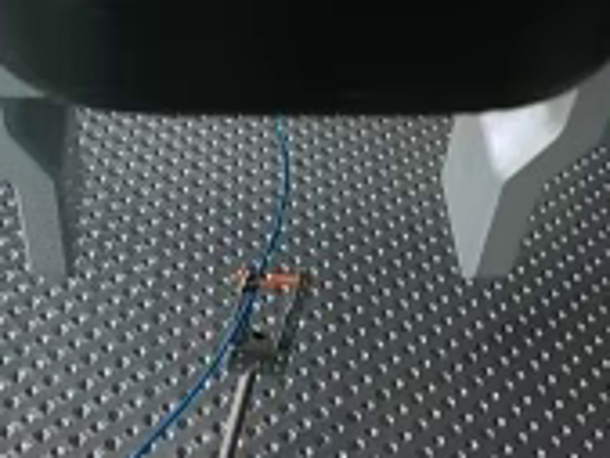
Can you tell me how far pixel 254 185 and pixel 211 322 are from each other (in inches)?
5.78

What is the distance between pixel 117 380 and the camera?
2.102 ft

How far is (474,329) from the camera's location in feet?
2.425

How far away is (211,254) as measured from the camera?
74.0cm

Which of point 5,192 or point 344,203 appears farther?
point 344,203

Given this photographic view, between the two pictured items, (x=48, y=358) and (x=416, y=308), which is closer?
(x=48, y=358)

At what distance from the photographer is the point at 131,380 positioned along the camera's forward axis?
2.110 feet

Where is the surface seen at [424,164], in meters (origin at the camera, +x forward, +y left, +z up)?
(0.868, -0.092, 0.051)

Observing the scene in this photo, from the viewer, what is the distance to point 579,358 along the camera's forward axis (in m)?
0.738

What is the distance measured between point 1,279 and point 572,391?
366 millimetres

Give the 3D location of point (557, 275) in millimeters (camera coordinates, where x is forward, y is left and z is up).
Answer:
(797, -176, -33)

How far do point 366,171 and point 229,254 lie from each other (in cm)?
15.4

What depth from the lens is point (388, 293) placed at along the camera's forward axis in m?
0.748

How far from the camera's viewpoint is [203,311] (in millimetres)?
698

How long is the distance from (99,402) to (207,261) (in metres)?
0.142

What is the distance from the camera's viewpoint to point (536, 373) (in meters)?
0.720
